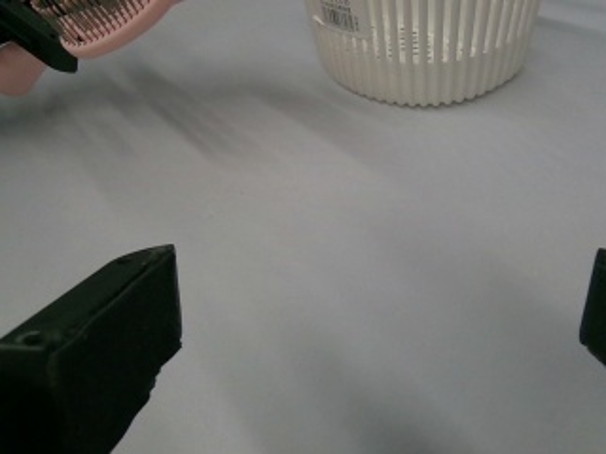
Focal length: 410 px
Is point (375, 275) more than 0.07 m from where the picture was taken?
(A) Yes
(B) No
A
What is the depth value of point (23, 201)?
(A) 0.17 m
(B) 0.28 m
B
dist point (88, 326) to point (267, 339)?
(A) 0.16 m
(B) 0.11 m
B
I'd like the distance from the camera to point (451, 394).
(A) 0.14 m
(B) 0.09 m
A
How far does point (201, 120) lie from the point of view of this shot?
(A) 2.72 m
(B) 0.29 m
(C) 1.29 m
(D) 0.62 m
B
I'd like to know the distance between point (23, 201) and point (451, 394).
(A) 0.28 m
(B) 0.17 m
A
